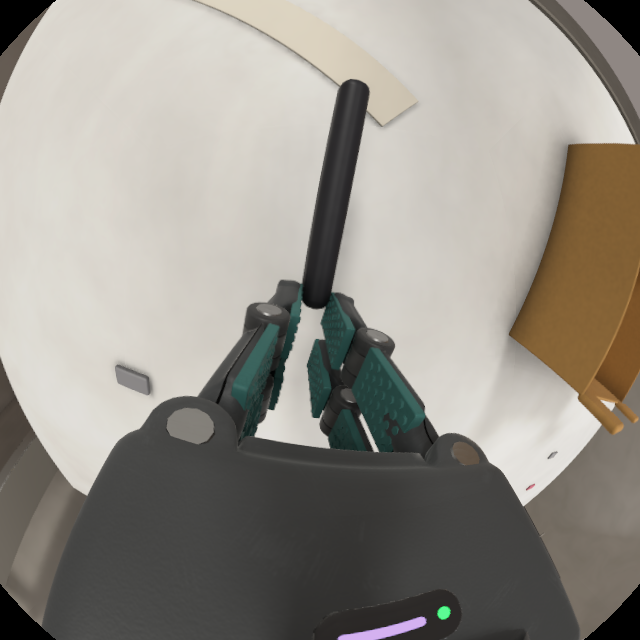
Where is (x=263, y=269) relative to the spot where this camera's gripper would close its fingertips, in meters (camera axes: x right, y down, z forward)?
(-0.036, -0.050, 0.058)

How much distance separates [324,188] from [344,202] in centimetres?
1.2

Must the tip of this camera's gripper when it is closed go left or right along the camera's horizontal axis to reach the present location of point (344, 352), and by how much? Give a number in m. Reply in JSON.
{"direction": "right", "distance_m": 0.017}

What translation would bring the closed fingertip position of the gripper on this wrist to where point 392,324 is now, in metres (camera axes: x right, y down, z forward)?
(0.071, -0.008, 0.085)

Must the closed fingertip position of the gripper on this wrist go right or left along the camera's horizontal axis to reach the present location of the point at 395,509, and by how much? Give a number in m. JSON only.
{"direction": "right", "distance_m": 0.019}

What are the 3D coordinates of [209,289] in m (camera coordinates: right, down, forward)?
(-0.090, -0.025, 0.189)

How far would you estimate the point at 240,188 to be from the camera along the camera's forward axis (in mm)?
159

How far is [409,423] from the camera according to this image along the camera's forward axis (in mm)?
58

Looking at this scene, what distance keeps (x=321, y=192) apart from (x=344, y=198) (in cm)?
1.1

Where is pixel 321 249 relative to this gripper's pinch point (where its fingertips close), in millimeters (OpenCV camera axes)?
(8, -46, -11)

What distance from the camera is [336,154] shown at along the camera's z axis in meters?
0.099

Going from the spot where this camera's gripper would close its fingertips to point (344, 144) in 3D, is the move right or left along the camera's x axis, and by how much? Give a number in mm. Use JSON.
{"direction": "right", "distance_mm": 19}

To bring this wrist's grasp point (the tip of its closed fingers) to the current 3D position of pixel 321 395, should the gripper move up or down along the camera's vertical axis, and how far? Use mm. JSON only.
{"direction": "down", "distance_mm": 22}

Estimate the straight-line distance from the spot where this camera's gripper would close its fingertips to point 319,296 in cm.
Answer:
2.5

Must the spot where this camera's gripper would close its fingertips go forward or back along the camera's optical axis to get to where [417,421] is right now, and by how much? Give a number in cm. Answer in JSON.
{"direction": "back", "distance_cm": 7.1}

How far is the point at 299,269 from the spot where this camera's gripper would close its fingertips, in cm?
7.9

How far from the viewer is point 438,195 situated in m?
0.169

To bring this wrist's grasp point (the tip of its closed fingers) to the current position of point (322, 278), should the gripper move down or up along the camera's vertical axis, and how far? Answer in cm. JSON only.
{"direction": "up", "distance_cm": 3.2}

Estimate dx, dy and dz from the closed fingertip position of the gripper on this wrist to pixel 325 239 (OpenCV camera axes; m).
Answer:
(0.010, -0.050, -0.013)

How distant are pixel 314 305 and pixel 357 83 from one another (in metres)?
0.120
